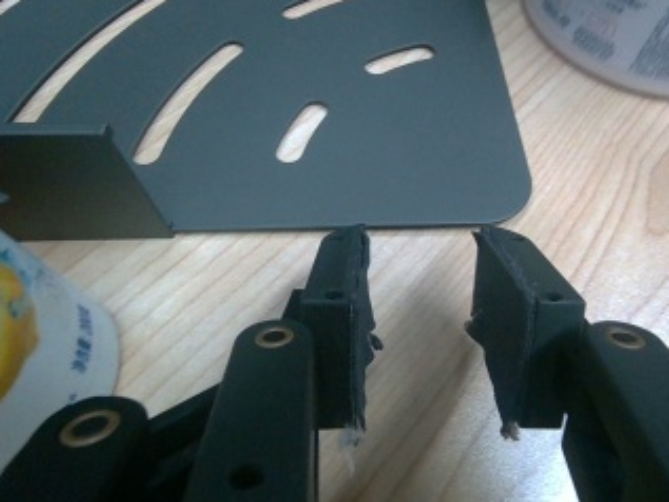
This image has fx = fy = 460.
Which of the spot at pixel (x=117, y=431) and the spot at pixel (x=532, y=100) is at the front, depth-wise? -> spot at pixel (x=117, y=431)
